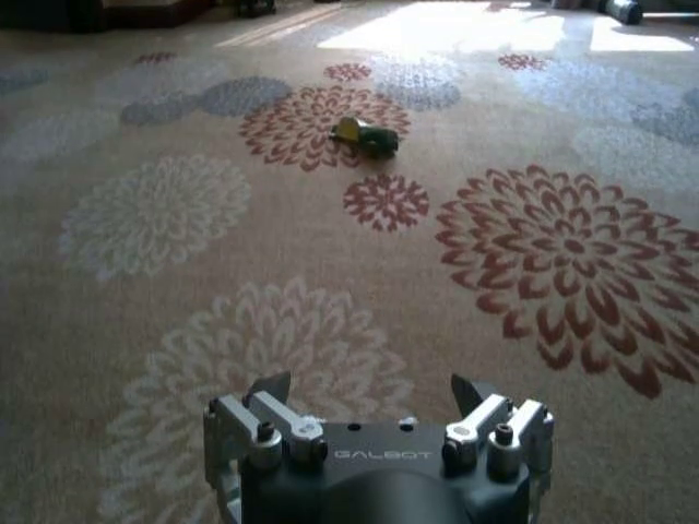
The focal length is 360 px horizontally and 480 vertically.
> Give me the direct distance from the green wrapper at (x=365, y=133) to the surface at (x=245, y=328). Tell me briefly.
They're about 23.9 in apart.
> Which is the more faraway one, the surface at (x=245, y=328) or the green wrapper at (x=365, y=133)? Tell me briefly.
The green wrapper at (x=365, y=133) sits farther back.
> Next: the surface at (x=193, y=22) or the surface at (x=91, y=317), which is closer to the camera? Tell me briefly.
The surface at (x=91, y=317) sits closer.
> What's the range from the camera to the surface at (x=145, y=421)? Tell me briefly.
The surface at (x=145, y=421) sits about 20.4 in away.
> What's farther from the viewpoint: the surface at (x=168, y=80) or the surface at (x=341, y=23)? Tell me briefly.
Probably the surface at (x=341, y=23).
> I'd like the distance from the camera to the surface at (x=557, y=377). Tell me briefly.
The depth is 21.7 in.
